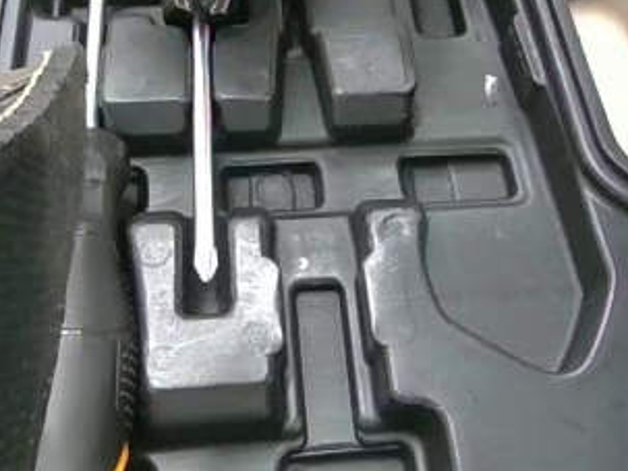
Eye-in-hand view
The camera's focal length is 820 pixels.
The distance between the camera and the spot at (179, 245) comes out to 0.178 m.
Measured from the camera, the spot at (494, 135) is 0.208 m away.
In the comparison between the spot at (32, 185) and the spot at (32, 42), the closer to the camera is the spot at (32, 185).
The actual distance between the spot at (179, 245) and the spot at (115, 469) is close to 0.047 m.
The spot at (600, 135) is at a depth of 0.189 m.
Out of the spot at (610, 108) and the spot at (115, 469), the one further from the camera is the spot at (610, 108).
